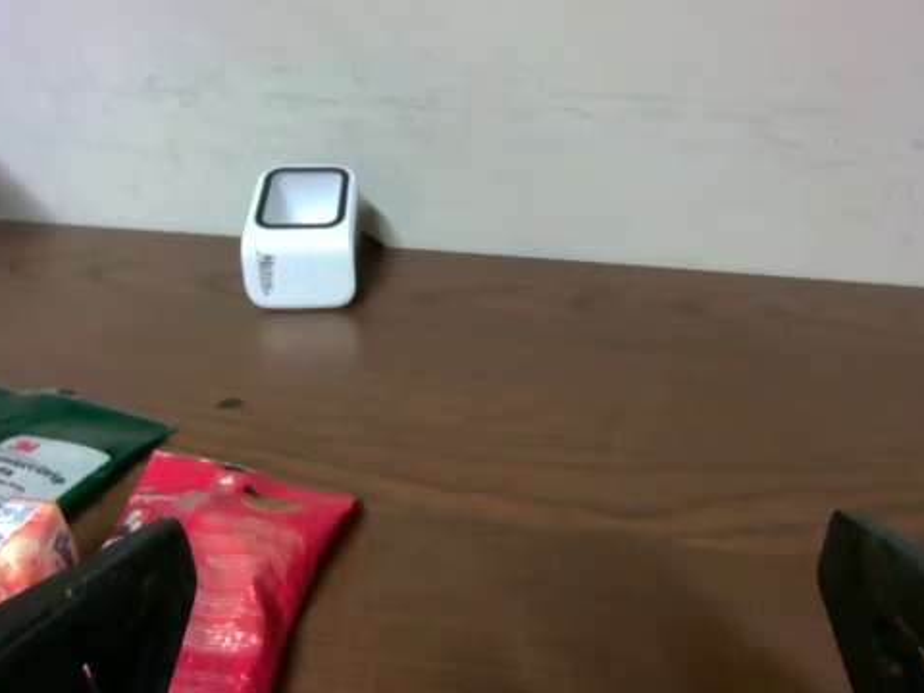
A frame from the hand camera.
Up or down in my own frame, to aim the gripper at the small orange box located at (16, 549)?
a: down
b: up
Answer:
a
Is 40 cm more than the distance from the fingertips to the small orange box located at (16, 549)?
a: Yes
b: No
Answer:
a
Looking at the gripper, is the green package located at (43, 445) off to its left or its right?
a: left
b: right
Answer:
a
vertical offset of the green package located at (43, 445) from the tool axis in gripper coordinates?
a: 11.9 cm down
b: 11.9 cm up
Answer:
a
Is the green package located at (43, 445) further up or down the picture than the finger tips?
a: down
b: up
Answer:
b
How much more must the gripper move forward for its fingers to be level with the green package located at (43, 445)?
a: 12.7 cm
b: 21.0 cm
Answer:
b
